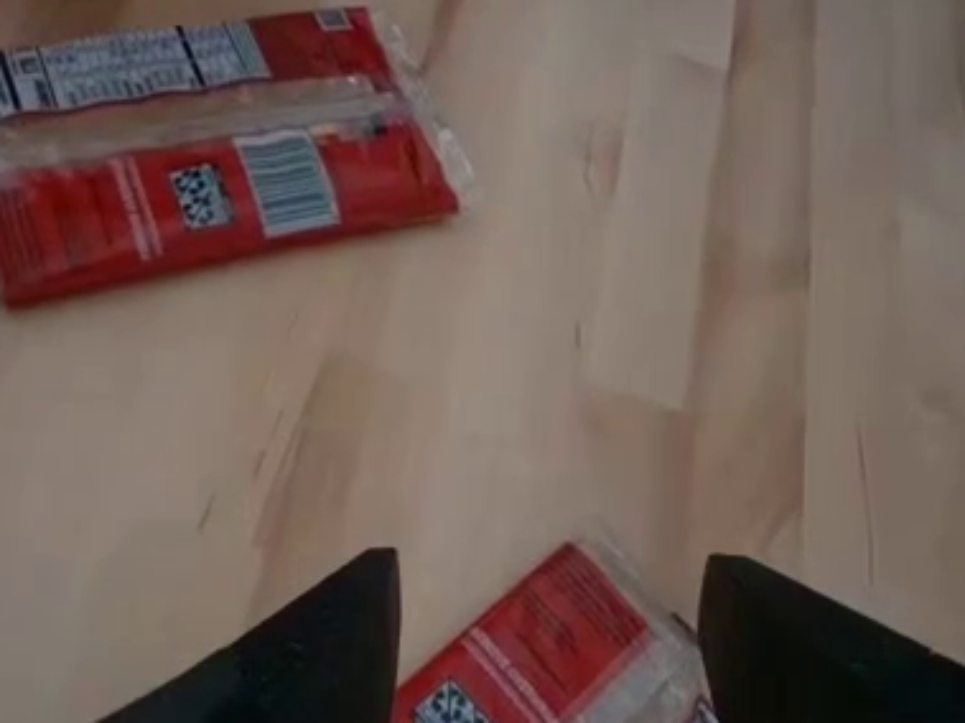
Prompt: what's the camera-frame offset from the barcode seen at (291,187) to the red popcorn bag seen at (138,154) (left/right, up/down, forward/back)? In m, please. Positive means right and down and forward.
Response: -0.050, -0.008, -0.013

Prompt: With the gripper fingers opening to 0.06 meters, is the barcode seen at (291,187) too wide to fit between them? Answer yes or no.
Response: No

